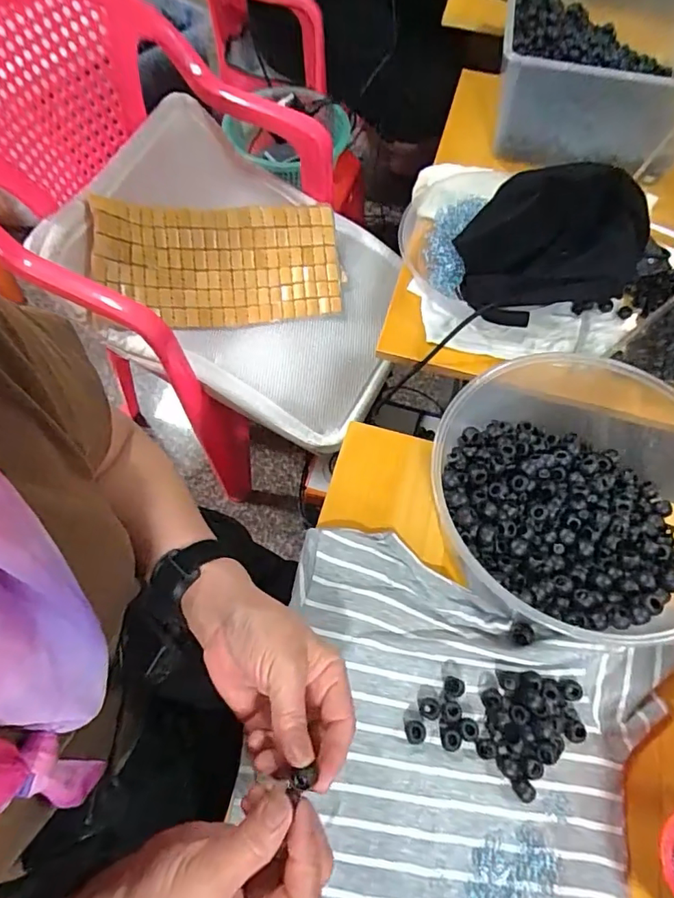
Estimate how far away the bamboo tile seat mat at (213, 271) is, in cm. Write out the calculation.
Opposite edges: (89, 265), (341, 274)
Actual span ~ 38.1 cm
Span in pixels = sqrt((341 - 89)**2 + (274 - 265)**2) = 252 px
Focal length ~ 520 px
Distance = focal length * actual span / span in pixels = 520 * 38.1 / 252 = 78.6 cm
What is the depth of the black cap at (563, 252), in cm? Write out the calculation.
Opposite edges: (453, 242), (648, 242)
Actual span ~ 20.7 cm
Span in pixels = 648 - 453 = 195 px
Distance = focal length * actual span / span in pixels = 520 * 20.7 / 195 = 55.2 cm
